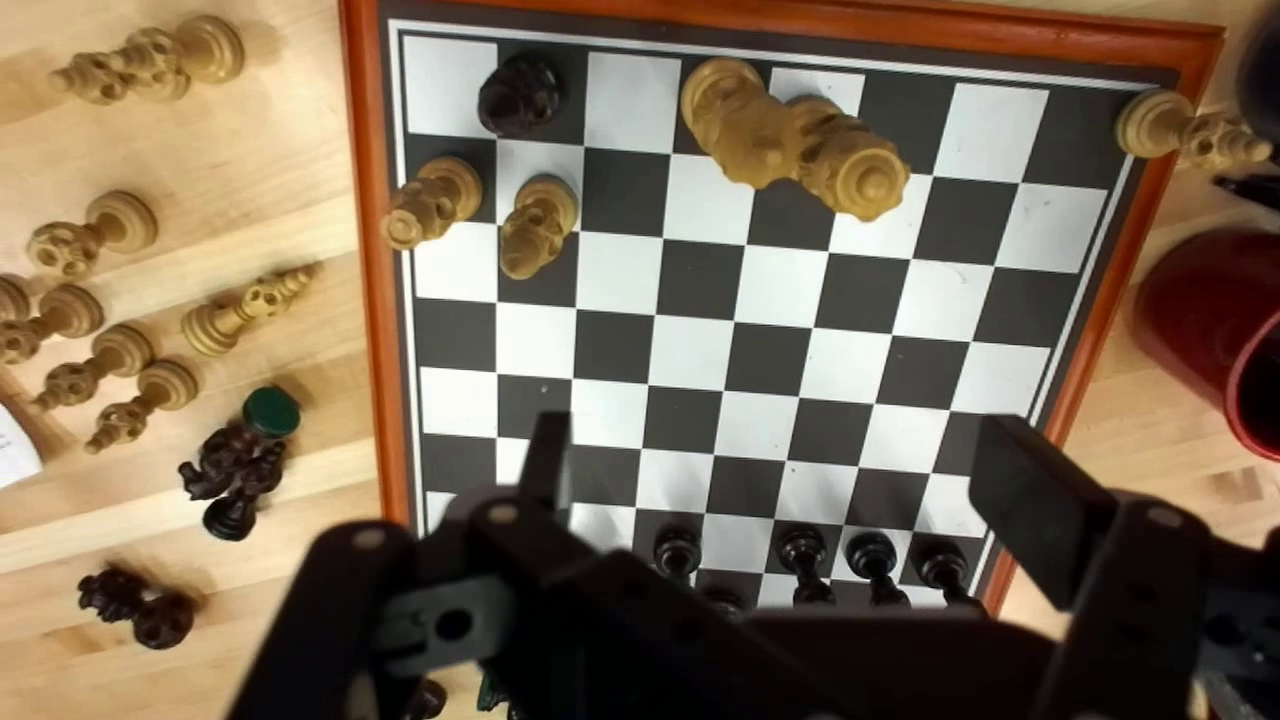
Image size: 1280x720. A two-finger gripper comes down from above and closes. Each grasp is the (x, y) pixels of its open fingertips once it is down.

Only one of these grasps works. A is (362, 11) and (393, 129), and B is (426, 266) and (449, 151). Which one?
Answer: B

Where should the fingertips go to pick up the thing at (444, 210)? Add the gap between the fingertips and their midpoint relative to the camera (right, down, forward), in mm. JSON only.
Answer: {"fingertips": [[392, 272], [459, 134]], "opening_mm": 66, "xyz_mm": [-88, -63, 298]}

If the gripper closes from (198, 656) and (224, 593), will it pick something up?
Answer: No

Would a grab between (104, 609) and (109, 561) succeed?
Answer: Yes

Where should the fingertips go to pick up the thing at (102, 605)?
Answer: [[70, 586], [208, 614]]

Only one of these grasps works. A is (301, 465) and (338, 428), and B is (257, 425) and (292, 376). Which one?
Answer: B

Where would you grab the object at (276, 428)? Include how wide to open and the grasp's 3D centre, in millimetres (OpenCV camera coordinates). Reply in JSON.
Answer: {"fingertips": [[239, 375], [318, 431]], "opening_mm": 51, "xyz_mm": [-201, 24, 408]}

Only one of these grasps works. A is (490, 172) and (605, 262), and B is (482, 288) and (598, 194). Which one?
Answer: B

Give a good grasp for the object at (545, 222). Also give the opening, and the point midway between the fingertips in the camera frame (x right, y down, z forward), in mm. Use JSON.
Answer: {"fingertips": [[497, 284], [577, 190]], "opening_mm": 52, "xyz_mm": [-42, -49, 295]}

